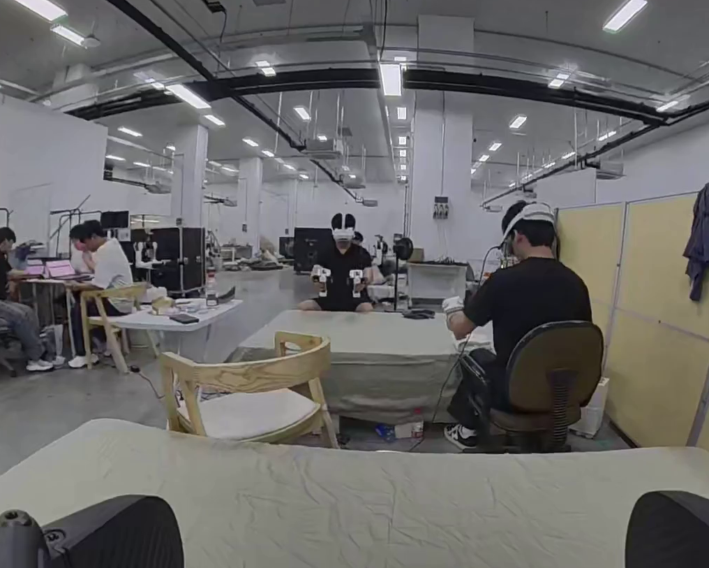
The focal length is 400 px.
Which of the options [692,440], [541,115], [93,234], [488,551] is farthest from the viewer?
[541,115]

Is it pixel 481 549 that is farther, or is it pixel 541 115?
pixel 541 115

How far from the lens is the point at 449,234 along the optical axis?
21.185 feet

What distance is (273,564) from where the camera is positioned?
1.965ft

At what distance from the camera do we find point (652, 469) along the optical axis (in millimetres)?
787

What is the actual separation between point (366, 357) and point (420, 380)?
0.987ft

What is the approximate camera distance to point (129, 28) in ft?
18.796

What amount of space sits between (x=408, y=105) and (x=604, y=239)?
5.903 meters

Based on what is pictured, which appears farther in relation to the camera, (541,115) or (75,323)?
(541,115)

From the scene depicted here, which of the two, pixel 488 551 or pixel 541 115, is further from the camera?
pixel 541 115

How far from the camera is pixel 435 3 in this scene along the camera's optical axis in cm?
575.4

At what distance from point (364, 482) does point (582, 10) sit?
7.655 m

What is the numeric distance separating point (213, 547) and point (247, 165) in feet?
28.577

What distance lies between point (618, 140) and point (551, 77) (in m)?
2.669

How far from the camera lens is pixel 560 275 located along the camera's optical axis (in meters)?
1.416

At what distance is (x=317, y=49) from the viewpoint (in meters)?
6.088

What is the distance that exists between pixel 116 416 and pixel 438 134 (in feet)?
20.120

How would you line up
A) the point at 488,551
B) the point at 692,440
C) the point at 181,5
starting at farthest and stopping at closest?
the point at 181,5 → the point at 692,440 → the point at 488,551

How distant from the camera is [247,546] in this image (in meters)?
0.642

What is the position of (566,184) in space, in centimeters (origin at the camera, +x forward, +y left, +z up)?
(319.1, -190.1, 93.3)

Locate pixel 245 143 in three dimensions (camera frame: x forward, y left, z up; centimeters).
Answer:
(850.4, 252.5, 316.2)

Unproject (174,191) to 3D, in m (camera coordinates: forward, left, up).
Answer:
(8.026, 3.943, 2.021)

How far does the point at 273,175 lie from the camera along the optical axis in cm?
868.3
